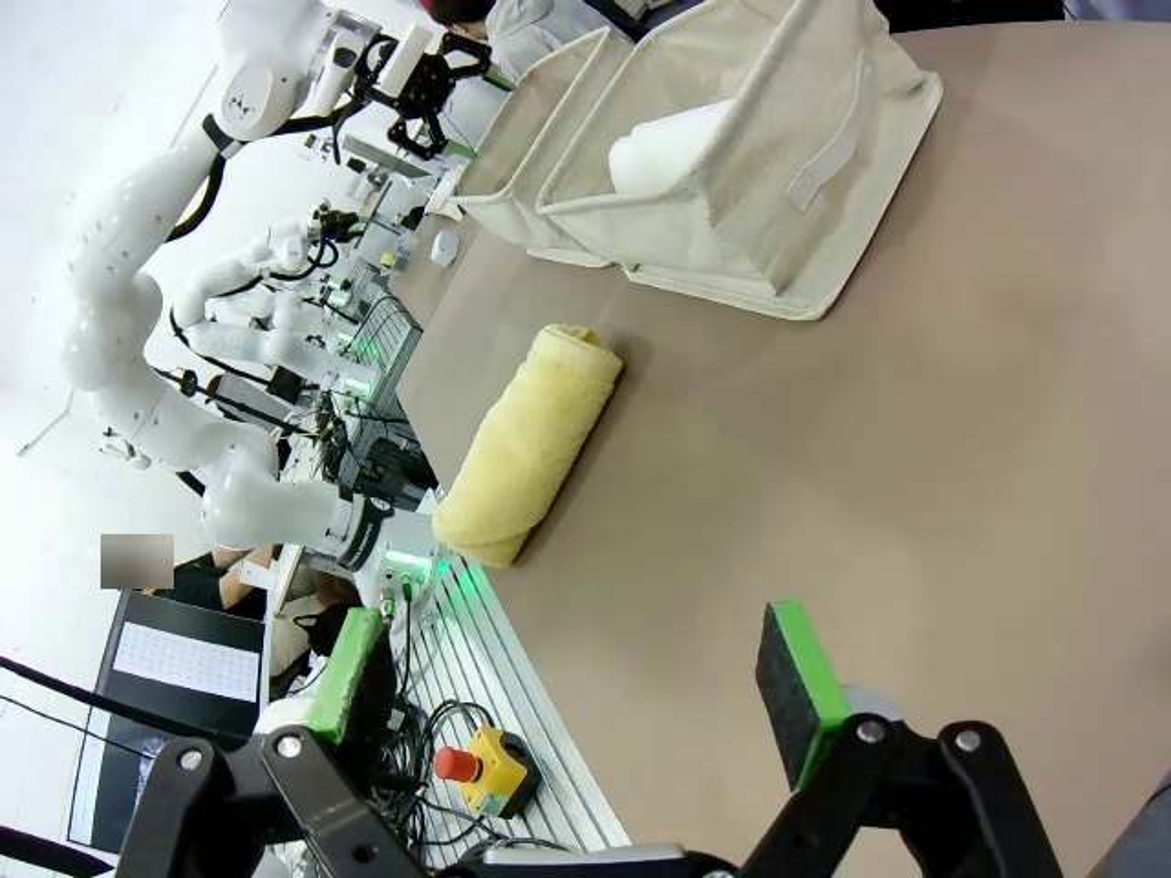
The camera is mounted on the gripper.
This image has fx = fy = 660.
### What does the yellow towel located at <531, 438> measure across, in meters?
0.085 meters.

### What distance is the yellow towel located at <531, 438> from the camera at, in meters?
0.541 meters.

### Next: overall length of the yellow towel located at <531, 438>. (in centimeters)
22.3 centimeters.

